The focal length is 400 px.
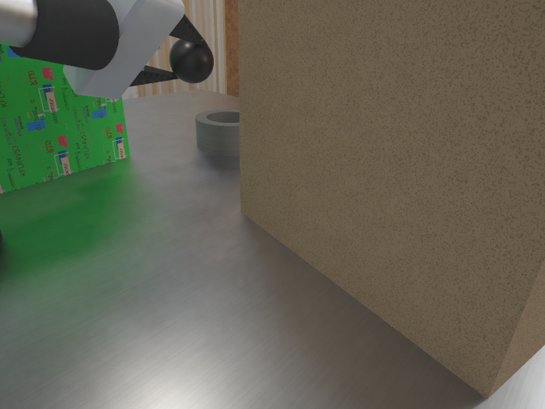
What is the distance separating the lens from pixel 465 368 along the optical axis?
9.75 inches

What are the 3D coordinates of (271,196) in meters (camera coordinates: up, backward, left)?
(0.008, -0.394, 0.000)

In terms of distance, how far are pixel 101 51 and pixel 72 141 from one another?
19.5 centimetres

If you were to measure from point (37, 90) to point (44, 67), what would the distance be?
0.029m

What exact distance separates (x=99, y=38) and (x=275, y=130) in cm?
18.2

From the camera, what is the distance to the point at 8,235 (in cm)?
40.0

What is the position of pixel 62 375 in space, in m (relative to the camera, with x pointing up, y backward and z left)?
(-0.107, -0.252, 0.131)

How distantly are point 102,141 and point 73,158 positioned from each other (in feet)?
0.151

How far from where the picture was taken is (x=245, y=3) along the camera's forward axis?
1.166 ft

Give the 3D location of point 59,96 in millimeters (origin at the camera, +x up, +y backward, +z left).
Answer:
(135, -504, 264)

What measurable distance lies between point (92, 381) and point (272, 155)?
0.231 m

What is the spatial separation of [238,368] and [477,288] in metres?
0.157

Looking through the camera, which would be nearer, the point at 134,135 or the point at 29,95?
the point at 29,95

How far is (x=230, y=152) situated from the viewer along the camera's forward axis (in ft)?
2.062

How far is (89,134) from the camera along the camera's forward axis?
550 millimetres

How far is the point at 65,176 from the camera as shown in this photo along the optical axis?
0.538 metres

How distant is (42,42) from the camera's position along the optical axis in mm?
337

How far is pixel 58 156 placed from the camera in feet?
1.720

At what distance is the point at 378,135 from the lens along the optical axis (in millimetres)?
264
